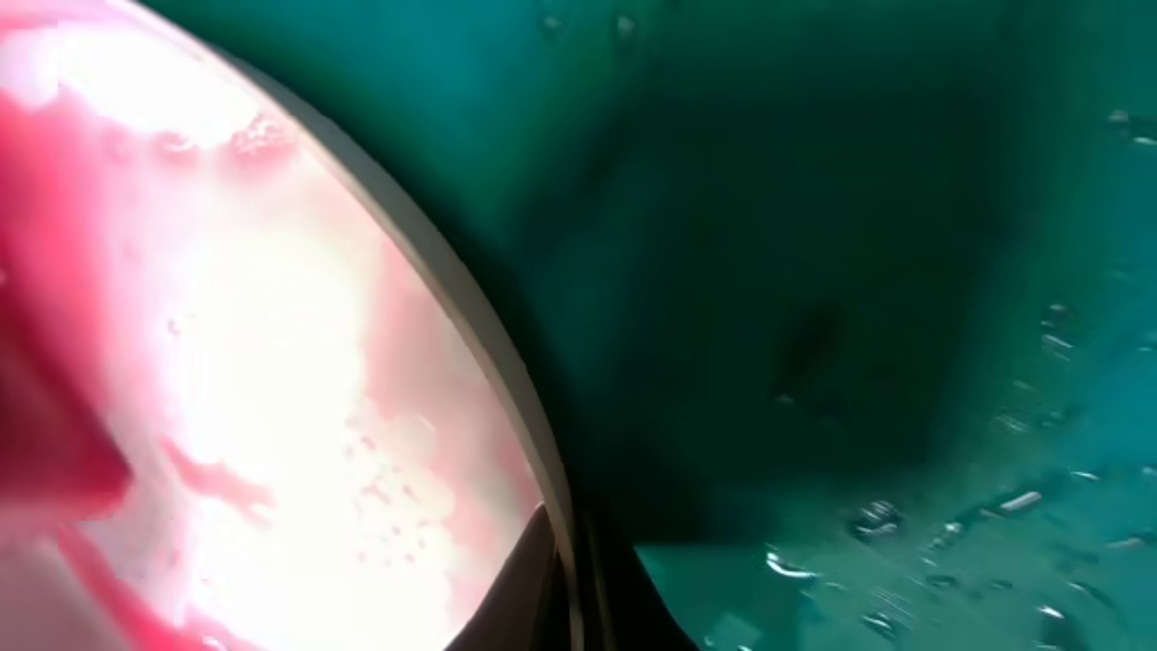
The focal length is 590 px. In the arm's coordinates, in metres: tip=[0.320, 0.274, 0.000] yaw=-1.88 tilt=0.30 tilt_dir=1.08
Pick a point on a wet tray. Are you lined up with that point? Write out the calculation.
Wet tray: pixel (868, 272)
Going straight down, the gripper lands at: (580, 520)
Error right in the picture ≈ 0.037 m
Error up in the picture ≈ 0.046 m
Picture right, in the arm's axes = (cos(yaw), sin(yaw)) = (cos(-1.88), sin(-1.88)) = (-0.304, -0.953)
Picture up, in the arm's axes = (-sin(yaw), cos(yaw)) = (0.953, -0.304)
Move = error right × picture right + error up × picture up = 0.037 × (-0.304, -0.953) + 0.046 × (0.953, -0.304) = (0.033, -0.049) m
Target = tip + move = (0.320, 0.274) + (0.033, -0.049) = (0.353, 0.225) m
Distance to move = √(0.033² + (-0.049)²) = 0.059 m
Lined up (within 0.02 m)? 0.059 ≥ 0.02, so no
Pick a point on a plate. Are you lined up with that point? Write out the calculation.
Plate: pixel (237, 344)
Going straight down, the gripper lands at: (580, 520)
Error right in the picture ≈ -0.071 m
Error up in the picture ≈ 0.020 m
Picture right, in the arm's axes = (cos(yaw), sin(yaw)) = (cos(-1.88), sin(-1.88)) = (-0.304, -0.953)
Picture up, in the arm's axes = (-sin(yaw), cos(yaw)) = (0.953, -0.304)
Move = error right × picture right + error up × picture up = -0.071 × (-0.304, -0.953) + 0.020 × (0.953, -0.304) = (0.041, 0.062) m
Target = tip + move = (0.320, 0.274) + (0.041, 0.062) = (0.361, 0.336) m
Distance to move = √(0.041² + 0.062²) = 0.074 m
Lined up (within 0.02 m)? 0.074 ≥ 0.02, so no
